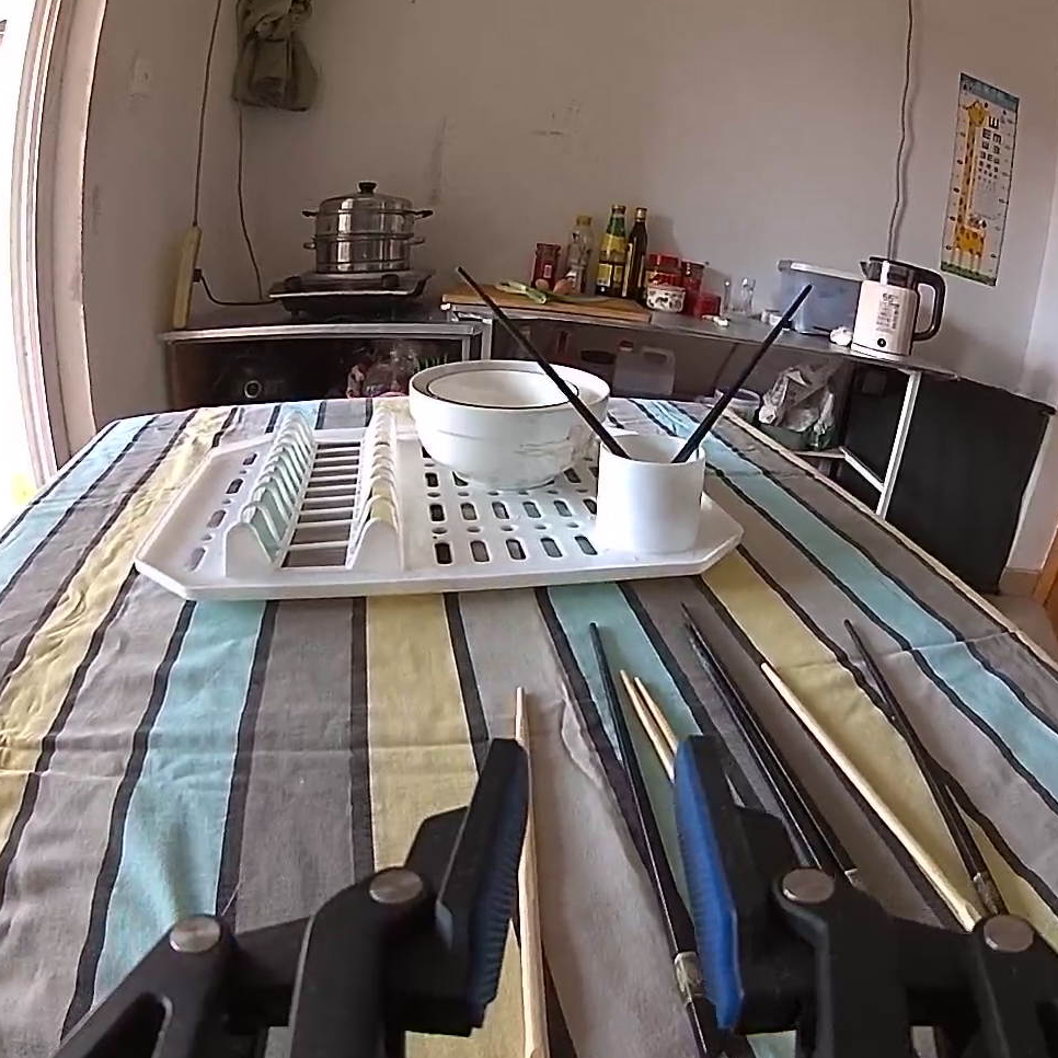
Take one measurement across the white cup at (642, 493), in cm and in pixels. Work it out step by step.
True span ≈ 6.4 cm
Opposite edges: (598, 490), (701, 499)
Span in the image = sqrt((701 - 598)^2 + (499 - 490)^2) = 103 px
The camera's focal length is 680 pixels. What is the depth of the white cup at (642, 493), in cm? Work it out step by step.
Distance from the camera = focal length * true span / span in the image = 680 * 6.4 / 103 = 42.3 cm
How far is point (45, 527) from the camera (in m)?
0.397
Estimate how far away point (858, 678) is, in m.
0.349
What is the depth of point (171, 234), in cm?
111.3
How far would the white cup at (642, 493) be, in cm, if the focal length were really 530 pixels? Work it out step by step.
Distance from the camera = focal length * true span / span in the image = 530 * 6.4 / 103 = 32.9 cm
